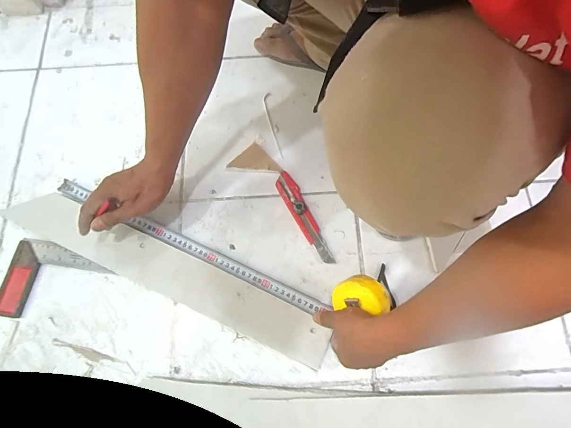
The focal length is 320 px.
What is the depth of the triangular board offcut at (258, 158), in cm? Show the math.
Opposite edges: (226, 165), (282, 170)
Actual size across the view: about 9.9 cm
Size in the image = sqrt((282 - 226)^2 + (170 - 165)^2) = 56 px
Distance = focal length * actual size / size in the image = 320 * 9.9 / 56 = 56.6 cm
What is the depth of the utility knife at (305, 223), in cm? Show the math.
Opposite edges: (280, 172), (331, 263)
Actual size across the view: about 17.5 cm
Size in the image = sqrt((331 - 280)^2 + (263 - 172)^2) = 104 px
Distance = focal length * actual size / size in the image = 320 * 17.5 / 104 = 53.8 cm
